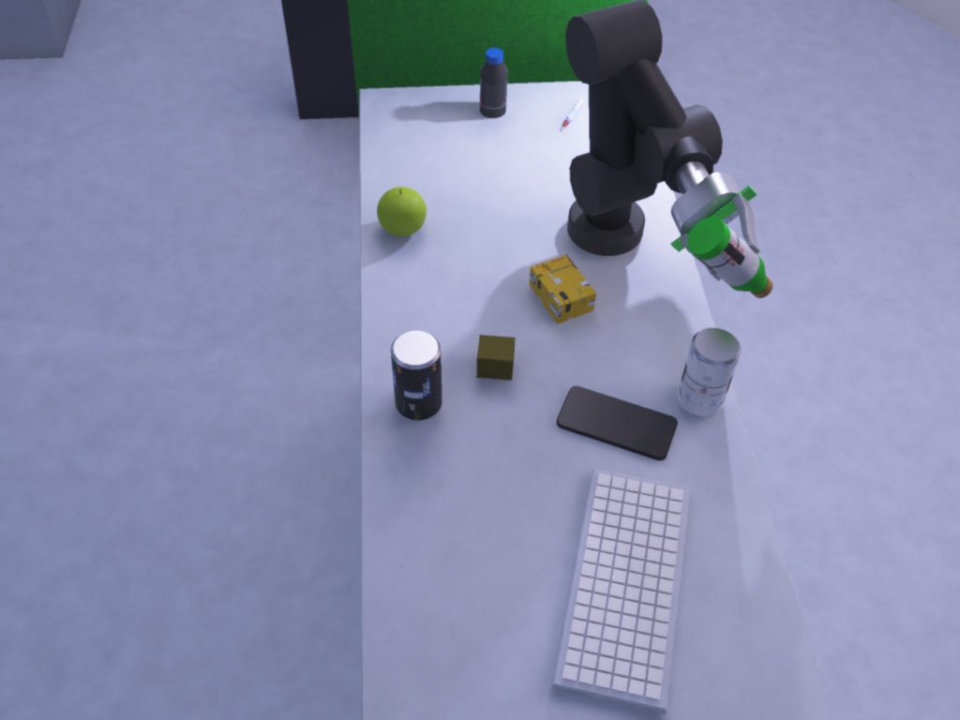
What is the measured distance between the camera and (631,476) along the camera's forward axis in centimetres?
130.0

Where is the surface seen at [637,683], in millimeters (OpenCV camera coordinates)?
(178, 368, 1121)

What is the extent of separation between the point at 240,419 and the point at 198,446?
124 mm

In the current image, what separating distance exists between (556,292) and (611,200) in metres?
0.165

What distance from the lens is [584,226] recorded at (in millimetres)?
1571

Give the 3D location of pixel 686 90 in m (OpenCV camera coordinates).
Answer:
(0.714, -0.931, 3.409)

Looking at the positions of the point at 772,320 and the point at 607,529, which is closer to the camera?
the point at 607,529

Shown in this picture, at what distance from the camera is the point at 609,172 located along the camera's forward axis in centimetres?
147.6

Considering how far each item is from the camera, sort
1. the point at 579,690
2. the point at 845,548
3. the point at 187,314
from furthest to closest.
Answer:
1. the point at 187,314
2. the point at 845,548
3. the point at 579,690

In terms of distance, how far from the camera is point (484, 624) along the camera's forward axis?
1181mm

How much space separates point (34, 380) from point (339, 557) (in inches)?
38.61

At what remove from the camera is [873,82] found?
3456 millimetres

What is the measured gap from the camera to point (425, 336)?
1.306m

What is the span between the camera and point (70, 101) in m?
3.319

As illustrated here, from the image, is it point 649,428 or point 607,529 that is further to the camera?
point 649,428

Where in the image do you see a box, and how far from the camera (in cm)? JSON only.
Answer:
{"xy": [562, 289], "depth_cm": 147.6}

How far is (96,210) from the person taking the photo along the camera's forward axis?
2.983 metres

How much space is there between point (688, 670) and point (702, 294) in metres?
0.607
